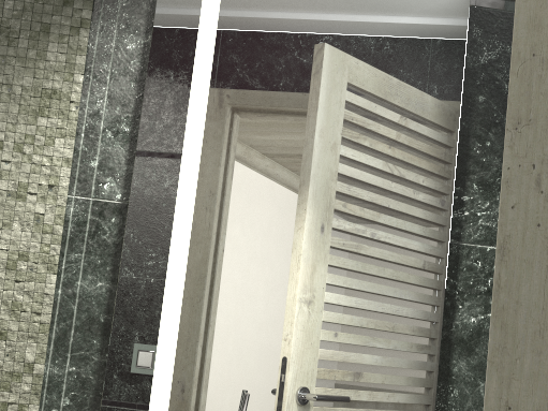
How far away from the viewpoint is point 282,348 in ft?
6.32

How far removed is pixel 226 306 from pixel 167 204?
244mm

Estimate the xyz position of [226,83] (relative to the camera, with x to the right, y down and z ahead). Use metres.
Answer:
(-0.10, -0.26, 2.00)

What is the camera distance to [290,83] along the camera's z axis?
2012 mm

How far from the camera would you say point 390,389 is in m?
1.93

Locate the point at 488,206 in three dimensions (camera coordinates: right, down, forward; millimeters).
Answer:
(474, 2, 2044)

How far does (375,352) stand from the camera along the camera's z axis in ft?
6.35

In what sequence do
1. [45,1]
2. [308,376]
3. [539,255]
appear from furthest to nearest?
[45,1] → [308,376] → [539,255]

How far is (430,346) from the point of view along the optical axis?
1.94 m

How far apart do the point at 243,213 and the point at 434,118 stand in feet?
1.52

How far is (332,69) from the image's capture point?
2022 millimetres

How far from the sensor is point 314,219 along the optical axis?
77.6 inches

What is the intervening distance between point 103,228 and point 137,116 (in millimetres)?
250

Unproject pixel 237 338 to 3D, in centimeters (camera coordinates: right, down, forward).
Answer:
(-7, 27, 192)

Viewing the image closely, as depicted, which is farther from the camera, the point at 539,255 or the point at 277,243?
the point at 277,243

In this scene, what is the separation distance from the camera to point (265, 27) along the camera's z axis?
6.65 feet

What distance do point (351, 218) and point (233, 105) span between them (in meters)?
0.35

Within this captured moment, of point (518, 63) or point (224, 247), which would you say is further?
point (224, 247)

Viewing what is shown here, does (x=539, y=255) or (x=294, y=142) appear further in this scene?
(x=294, y=142)

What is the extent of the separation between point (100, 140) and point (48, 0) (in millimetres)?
323

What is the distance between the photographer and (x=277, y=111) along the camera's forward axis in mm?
2000

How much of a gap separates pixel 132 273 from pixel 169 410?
0.94 feet

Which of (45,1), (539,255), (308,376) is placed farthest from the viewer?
(45,1)
